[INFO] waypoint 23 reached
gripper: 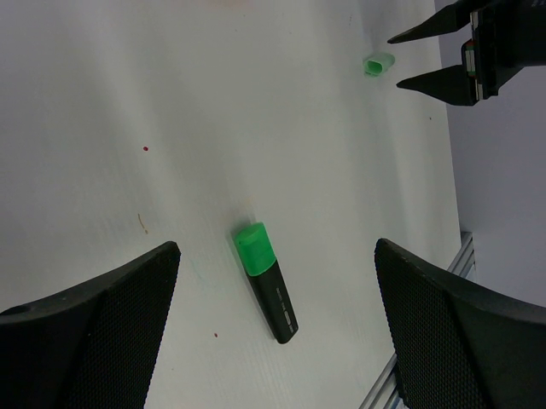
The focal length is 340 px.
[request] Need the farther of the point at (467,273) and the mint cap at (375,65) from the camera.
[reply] the point at (467,273)
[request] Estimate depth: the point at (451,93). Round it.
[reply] 33cm
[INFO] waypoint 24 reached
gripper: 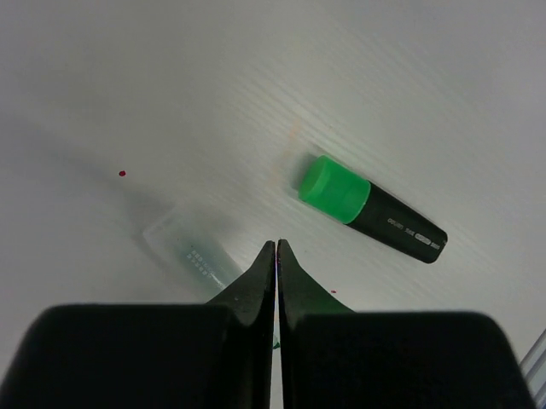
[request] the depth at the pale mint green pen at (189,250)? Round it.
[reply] 17cm
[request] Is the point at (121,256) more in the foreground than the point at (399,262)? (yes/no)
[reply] yes
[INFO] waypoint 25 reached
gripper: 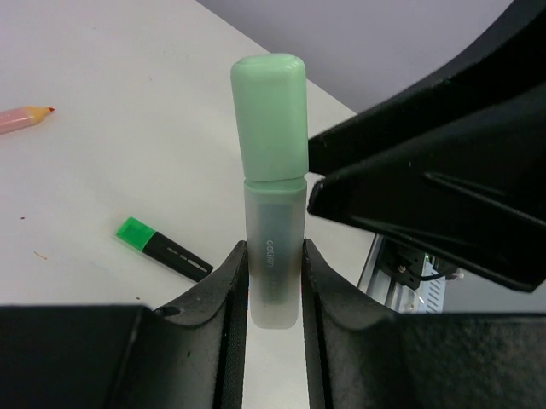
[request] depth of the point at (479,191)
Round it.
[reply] 10cm
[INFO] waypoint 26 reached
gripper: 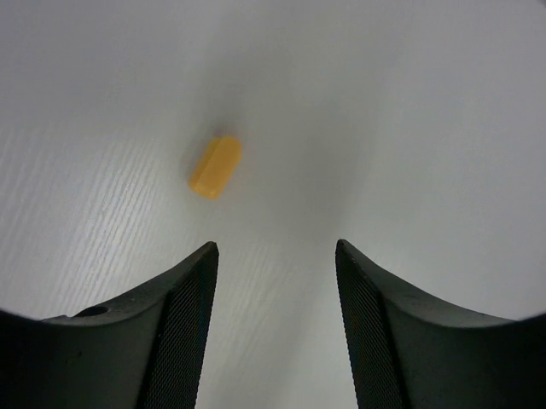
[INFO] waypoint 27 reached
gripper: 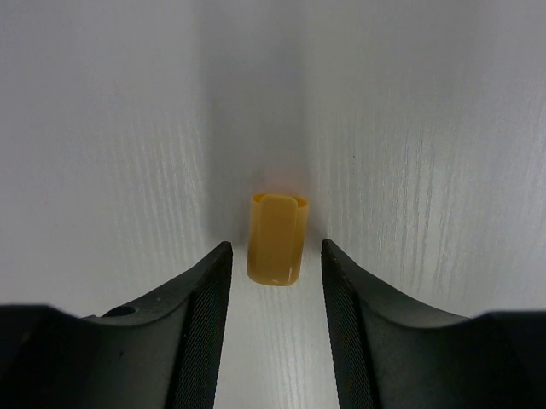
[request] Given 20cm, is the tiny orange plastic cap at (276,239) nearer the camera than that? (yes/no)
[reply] yes
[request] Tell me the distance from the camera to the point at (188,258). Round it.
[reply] 16cm
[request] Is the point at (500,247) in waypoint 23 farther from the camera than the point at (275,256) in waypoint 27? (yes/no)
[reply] yes
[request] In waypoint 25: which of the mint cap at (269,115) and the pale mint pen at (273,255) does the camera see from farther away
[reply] the pale mint pen
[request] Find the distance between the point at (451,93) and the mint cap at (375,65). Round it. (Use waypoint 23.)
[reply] 10cm
